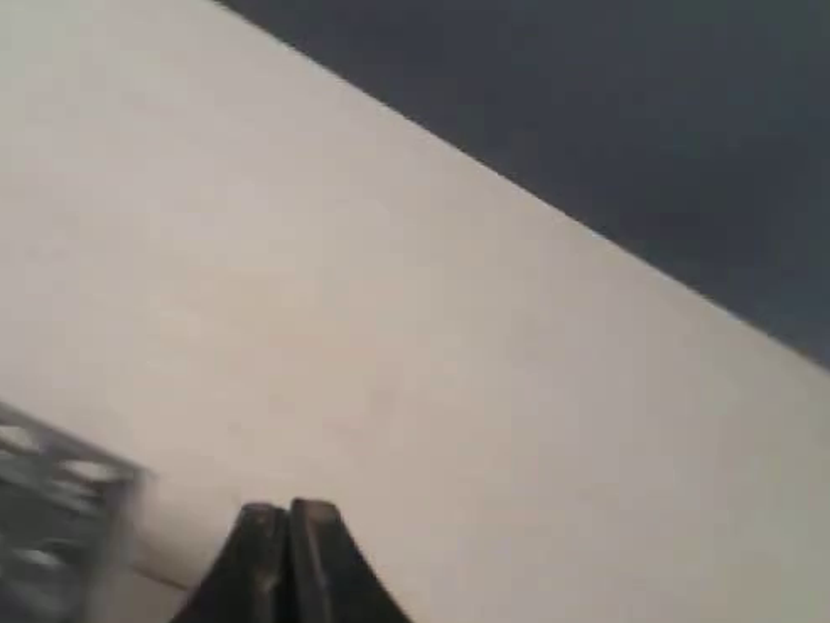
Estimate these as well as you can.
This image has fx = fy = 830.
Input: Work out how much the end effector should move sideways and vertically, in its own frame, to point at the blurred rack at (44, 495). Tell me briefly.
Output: Move 3.0 inches to the left and 2.6 inches down.
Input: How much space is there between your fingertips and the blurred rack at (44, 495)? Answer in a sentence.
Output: The blurred rack at (44, 495) lies roughly 6.3 inches from the fingertips.
